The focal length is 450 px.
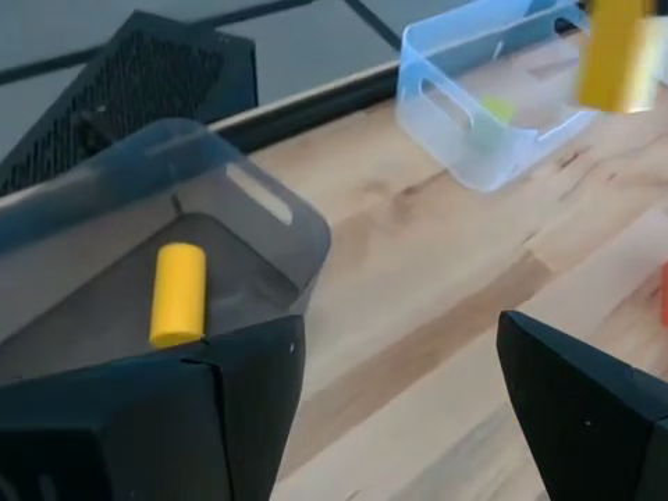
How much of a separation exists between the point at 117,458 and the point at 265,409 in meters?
0.040

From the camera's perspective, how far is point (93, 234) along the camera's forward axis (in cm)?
32.7

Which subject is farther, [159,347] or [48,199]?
[48,199]

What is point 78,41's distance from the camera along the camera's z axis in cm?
171.8

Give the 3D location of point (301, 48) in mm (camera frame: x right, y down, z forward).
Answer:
(-129, -816, 1831)

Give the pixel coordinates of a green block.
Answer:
(498, 109)

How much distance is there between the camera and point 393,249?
34.7 cm

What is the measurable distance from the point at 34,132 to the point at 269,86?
1065mm

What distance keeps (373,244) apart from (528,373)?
0.860 ft

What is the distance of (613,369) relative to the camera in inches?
2.78

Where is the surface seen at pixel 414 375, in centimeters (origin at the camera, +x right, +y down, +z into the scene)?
(5.4, 8.3, 29.7)

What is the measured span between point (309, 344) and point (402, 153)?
0.194 meters

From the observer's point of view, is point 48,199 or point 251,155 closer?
point 48,199

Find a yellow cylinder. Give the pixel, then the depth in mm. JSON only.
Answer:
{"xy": [177, 294], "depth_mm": 278}

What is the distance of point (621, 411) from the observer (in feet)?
0.198

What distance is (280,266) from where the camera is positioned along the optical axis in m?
0.329

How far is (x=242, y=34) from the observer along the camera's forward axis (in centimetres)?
184.3

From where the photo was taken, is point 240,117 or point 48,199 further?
point 240,117

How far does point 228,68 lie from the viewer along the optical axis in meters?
0.839
